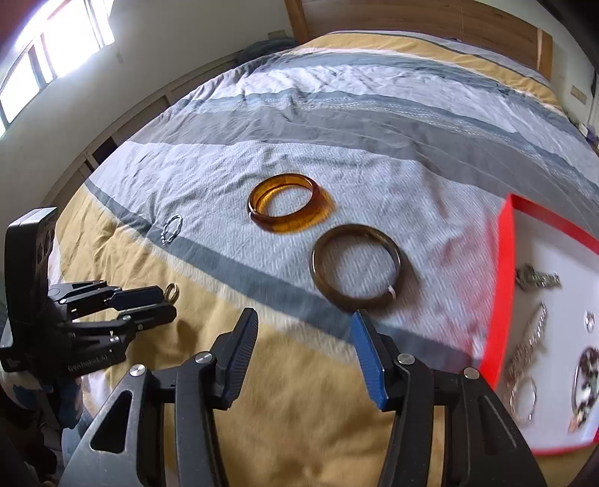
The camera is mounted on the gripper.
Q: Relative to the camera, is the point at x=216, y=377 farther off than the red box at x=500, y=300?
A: No.
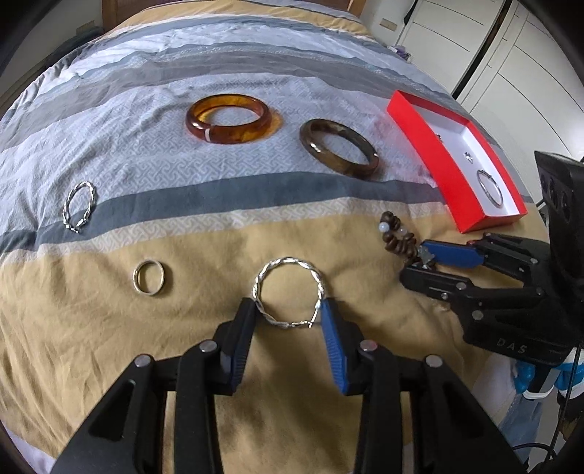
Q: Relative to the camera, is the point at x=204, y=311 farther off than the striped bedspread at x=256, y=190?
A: No.
